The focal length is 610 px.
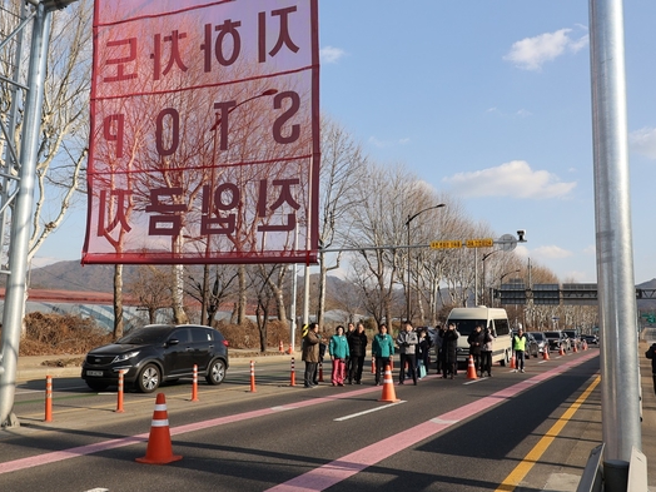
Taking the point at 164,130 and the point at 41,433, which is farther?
the point at 164,130

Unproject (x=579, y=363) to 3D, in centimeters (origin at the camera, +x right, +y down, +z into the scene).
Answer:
(1329, 624, 3269)

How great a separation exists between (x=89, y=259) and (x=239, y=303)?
3417 centimetres

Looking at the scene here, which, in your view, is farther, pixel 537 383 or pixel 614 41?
pixel 537 383

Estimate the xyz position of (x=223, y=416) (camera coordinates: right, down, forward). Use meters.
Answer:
(-1.97, 3.20, 11.44)

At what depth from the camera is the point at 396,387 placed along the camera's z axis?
17847mm

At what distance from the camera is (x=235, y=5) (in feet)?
36.4

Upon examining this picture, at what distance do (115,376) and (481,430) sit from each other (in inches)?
350

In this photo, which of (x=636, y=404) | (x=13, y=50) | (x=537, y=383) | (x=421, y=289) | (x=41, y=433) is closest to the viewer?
(x=636, y=404)

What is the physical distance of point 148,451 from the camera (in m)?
7.43

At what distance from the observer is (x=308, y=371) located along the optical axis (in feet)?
57.6

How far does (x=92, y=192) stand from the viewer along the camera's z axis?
11.4m

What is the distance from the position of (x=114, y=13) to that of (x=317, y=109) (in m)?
4.90

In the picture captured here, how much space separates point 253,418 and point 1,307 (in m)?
5.35

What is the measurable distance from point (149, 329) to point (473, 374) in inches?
435

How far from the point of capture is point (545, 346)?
3652cm

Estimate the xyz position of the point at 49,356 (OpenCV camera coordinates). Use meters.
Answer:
(-11.99, 4.74, 26.01)

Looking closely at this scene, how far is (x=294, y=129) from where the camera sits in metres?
10.4

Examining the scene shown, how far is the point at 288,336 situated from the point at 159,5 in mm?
41245

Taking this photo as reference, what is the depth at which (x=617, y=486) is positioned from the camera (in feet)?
16.6

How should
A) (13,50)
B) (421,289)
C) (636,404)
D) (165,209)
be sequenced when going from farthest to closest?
1. (421,289)
2. (13,50)
3. (165,209)
4. (636,404)

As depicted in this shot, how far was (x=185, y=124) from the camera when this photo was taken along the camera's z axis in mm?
11185

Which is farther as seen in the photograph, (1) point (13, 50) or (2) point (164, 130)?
(1) point (13, 50)
